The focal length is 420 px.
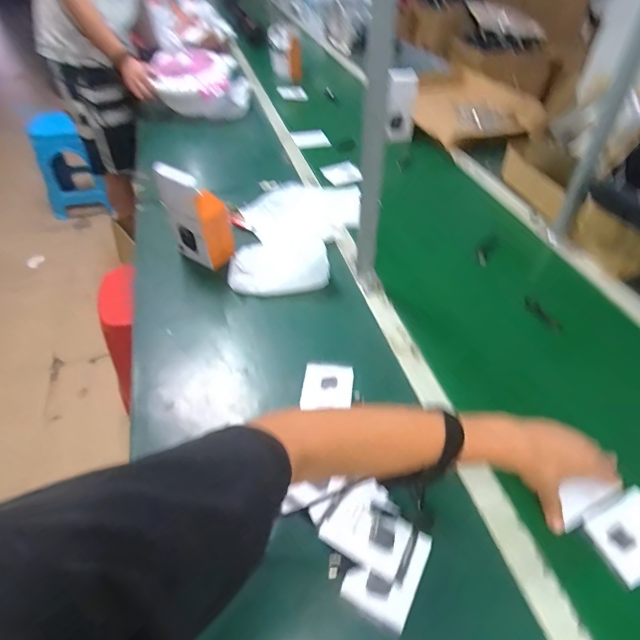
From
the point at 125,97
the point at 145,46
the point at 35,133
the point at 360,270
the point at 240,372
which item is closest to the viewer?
the point at 240,372

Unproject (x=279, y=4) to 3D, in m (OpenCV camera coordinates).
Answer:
(-0.218, -1.746, 2.330)

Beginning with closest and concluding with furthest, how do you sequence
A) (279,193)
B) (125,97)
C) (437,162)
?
1. (279,193)
2. (437,162)
3. (125,97)

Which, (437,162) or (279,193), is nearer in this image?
(279,193)

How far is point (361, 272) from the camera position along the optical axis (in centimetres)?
76.9

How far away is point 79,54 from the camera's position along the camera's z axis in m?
1.276

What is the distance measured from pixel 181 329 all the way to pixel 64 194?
1.927 metres

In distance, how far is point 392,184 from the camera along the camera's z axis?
1173 mm

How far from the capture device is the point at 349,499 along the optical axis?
48.6cm

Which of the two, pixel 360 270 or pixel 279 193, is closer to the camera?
pixel 360 270

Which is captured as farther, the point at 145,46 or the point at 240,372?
the point at 145,46

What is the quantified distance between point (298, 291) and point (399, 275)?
0.583 meters

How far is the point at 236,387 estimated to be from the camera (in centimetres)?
63.4

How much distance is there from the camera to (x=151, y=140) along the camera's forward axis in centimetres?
129.8

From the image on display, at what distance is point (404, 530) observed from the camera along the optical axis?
470 millimetres

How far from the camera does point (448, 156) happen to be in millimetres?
1131

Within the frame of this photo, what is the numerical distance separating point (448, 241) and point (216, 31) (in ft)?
4.295

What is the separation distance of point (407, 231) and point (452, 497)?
2.842 feet

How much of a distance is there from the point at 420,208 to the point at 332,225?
36.4 centimetres

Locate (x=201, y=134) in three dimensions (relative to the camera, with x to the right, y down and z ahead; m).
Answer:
(-0.368, -0.581, 1.335)

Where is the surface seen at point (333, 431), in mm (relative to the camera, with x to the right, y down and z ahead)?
(13, 102, 385)

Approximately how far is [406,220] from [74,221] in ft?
6.045

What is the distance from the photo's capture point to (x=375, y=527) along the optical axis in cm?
47.4
